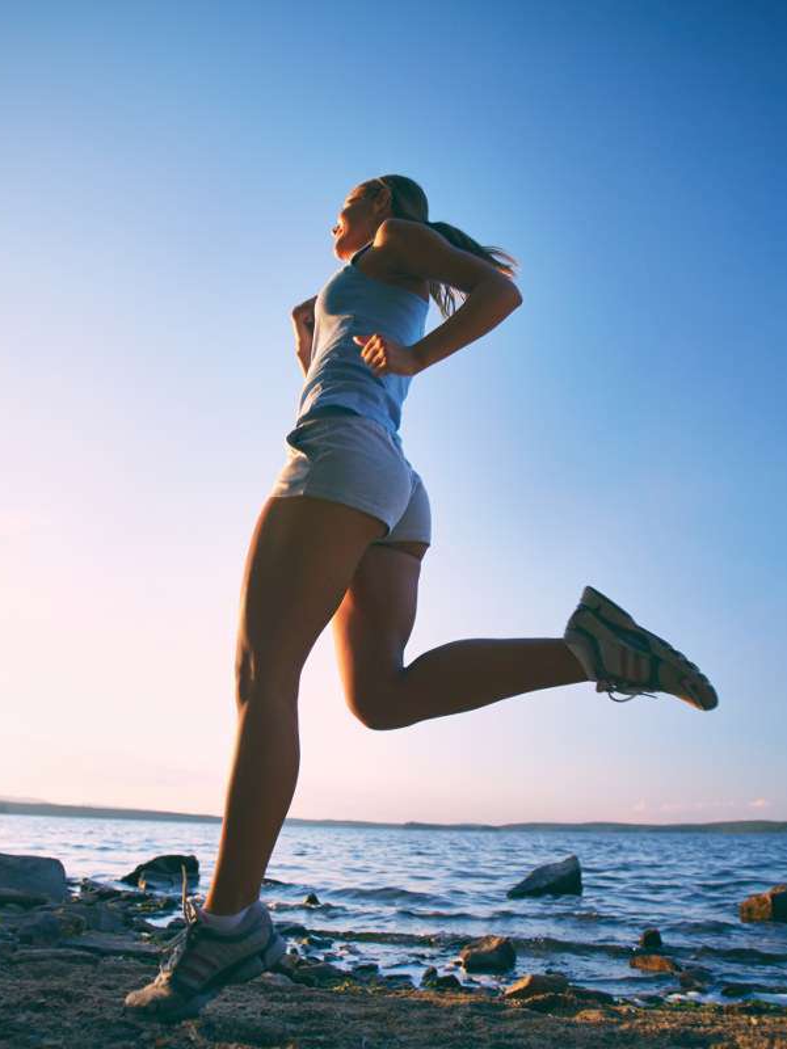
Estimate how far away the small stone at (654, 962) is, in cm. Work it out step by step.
Opposite edges: (629, 963), (678, 964)
Real size ≈ 37.9 cm
Apparent size = √((678 - 629)² + (964 - 963)²) = 49 px
Focal length ≈ 780 px
Distance = focal length · real size / apparent size = 780 · 37.9 / 49 = 603.3 cm
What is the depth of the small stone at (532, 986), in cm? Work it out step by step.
Opposite edges: (503, 992), (569, 981)
Real size ≈ 36.7 cm
Apparent size = √((569 - 503)² + (992 - 981)²) = 67 px
Distance = focal length · real size / apparent size = 780 · 36.7 / 67 = 427.3 cm
